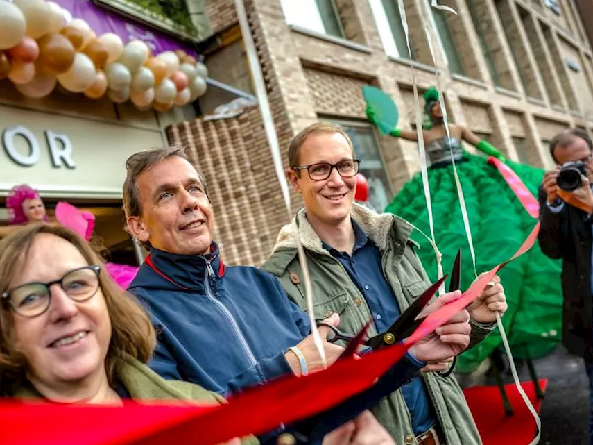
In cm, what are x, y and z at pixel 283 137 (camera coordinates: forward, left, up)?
(671, 17, 104)

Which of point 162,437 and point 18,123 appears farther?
point 18,123

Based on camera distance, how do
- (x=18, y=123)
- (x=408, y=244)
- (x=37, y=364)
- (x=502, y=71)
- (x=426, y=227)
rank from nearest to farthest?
(x=37, y=364), (x=408, y=244), (x=426, y=227), (x=18, y=123), (x=502, y=71)

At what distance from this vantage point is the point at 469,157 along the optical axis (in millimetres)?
4352

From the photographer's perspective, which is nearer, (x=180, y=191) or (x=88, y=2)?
(x=180, y=191)

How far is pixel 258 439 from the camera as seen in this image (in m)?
1.09

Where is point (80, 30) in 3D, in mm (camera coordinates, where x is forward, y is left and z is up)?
(4113, 1679, 1487)

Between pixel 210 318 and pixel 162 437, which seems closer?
pixel 162 437

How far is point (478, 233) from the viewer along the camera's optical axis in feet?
12.3

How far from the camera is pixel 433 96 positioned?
527 cm

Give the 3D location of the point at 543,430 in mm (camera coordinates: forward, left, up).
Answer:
(3681, -1576, -1337)

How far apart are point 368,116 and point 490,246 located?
1837mm

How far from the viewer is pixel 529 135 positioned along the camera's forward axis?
15417mm

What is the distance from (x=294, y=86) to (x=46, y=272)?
20.7ft

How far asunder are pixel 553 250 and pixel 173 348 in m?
2.20

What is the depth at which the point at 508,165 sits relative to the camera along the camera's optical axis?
4481mm

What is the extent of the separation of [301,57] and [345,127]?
138cm

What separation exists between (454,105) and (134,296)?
37.0 feet

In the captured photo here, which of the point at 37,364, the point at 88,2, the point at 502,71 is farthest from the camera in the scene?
the point at 502,71

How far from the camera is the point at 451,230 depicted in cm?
363

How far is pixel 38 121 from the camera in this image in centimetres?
469

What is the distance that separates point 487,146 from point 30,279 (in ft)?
14.5

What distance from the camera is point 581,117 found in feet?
65.7
